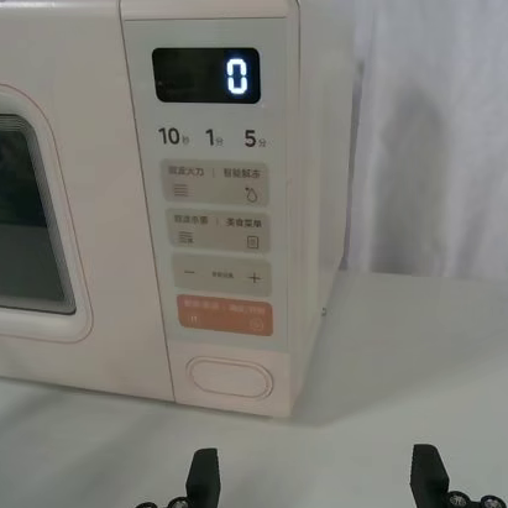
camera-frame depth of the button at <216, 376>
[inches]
Around 12.5 in.
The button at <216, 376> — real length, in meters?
About 0.057 m.
